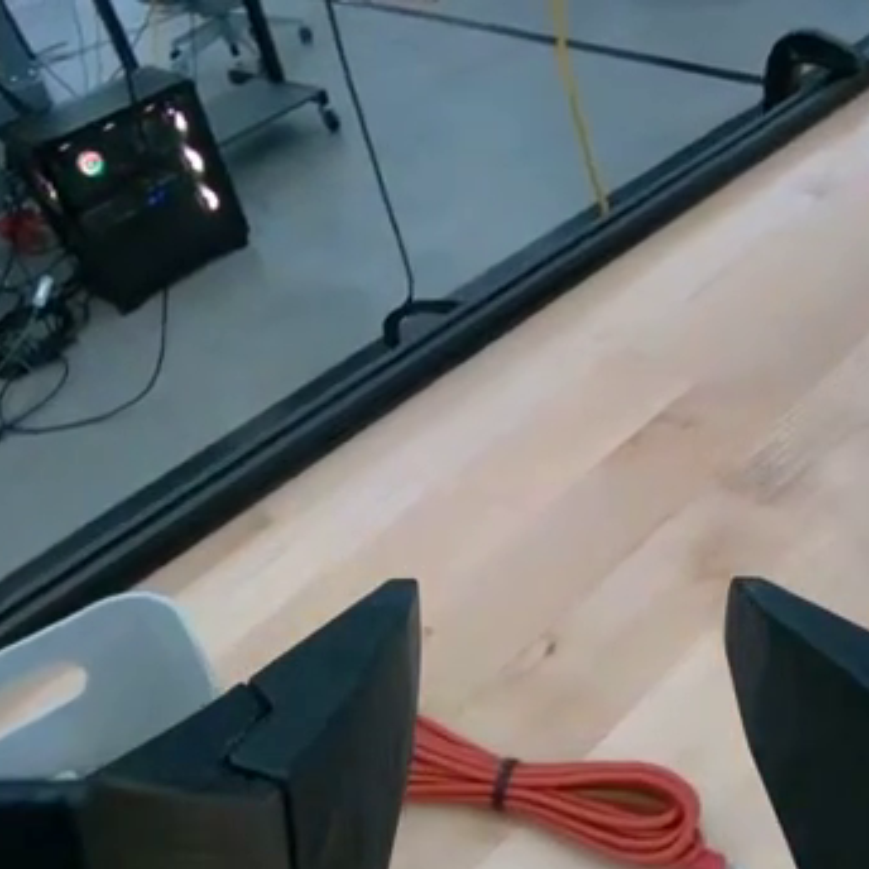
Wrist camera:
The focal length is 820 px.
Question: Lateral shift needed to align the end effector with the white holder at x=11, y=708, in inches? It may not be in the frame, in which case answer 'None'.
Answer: left by 6.9

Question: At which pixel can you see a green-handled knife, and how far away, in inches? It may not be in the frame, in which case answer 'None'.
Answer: None

